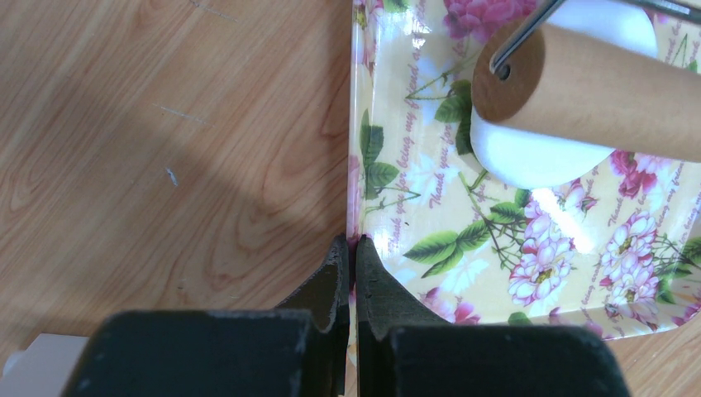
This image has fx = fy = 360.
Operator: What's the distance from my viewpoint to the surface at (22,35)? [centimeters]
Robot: The surface at (22,35) sits about 10.6 centimeters away.
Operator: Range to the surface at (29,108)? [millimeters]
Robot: About 112 millimeters.
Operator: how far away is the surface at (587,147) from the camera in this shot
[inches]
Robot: Maybe 5.6 inches.
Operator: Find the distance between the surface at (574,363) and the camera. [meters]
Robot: That's 0.031 meters.
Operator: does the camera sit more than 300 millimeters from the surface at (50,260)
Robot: No.
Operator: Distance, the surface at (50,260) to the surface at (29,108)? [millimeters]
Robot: 53 millimeters
